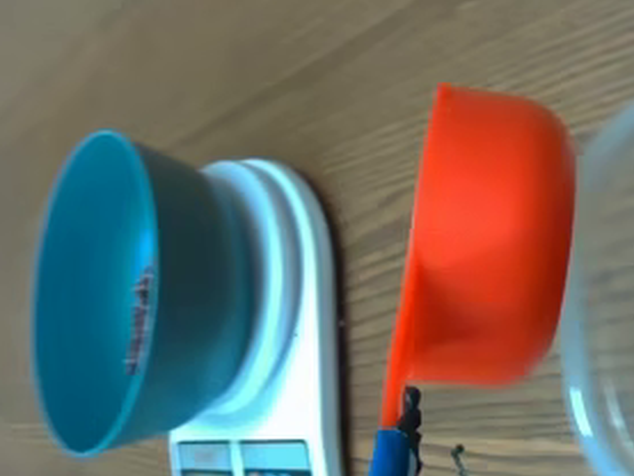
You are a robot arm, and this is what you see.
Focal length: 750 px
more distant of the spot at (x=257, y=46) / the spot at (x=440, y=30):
The spot at (x=257, y=46).
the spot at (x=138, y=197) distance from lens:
46cm.
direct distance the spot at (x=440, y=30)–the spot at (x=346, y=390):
19cm.
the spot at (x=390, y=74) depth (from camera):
39cm.
